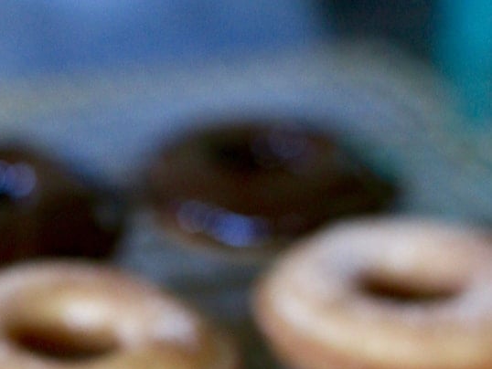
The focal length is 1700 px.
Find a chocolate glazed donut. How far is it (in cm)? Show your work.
Pixel: (259, 183)
Edges: (145, 186), (390, 181)
Apparent size = √((390 - 145)² + (186 - 181)²) = 245 px
Actual size ≈ 7.4 cm
Distance = focal length × actual size / apparent size = 1700 × 7.4 / 245 = 51.3 cm
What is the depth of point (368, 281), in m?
0.465
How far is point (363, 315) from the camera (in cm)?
43.6
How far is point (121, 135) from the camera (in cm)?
59.9
